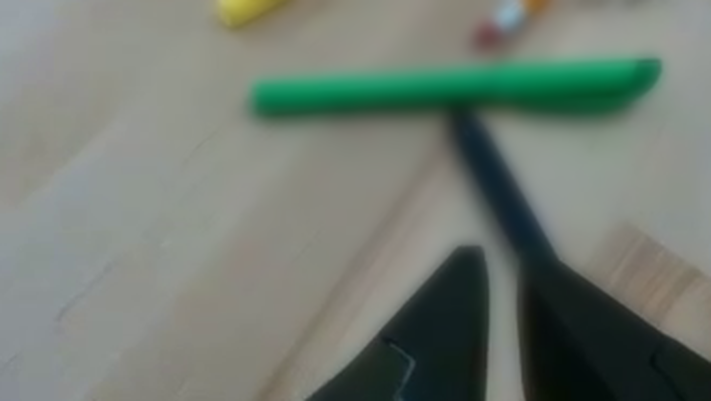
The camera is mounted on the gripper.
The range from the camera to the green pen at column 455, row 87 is 21.1 centimetres.
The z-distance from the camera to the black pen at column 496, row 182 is 20.2 centimetres.
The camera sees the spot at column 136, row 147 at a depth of 19.5 centimetres.
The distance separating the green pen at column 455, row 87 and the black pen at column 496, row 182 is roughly 3.3 centimetres.
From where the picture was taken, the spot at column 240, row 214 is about 19.2 centimetres away.
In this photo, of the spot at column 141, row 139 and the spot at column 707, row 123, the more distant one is the spot at column 707, row 123.
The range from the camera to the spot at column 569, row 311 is 8.0 centimetres.
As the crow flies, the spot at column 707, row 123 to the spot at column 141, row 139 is 18.8 centimetres.
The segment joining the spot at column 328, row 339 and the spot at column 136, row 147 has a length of 7.3 centimetres.
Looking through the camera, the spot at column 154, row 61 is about 20.7 centimetres away.
